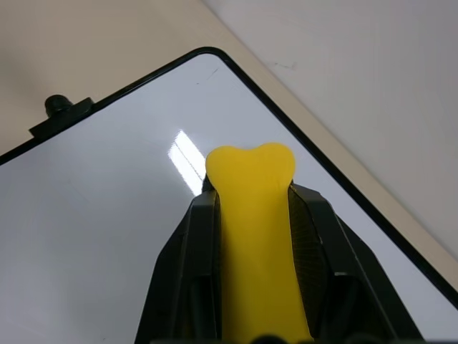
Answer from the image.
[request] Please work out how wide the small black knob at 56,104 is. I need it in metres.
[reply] Around 0.011 metres, I'd say.
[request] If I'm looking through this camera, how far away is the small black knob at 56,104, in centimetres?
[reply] Around 13.5 centimetres.
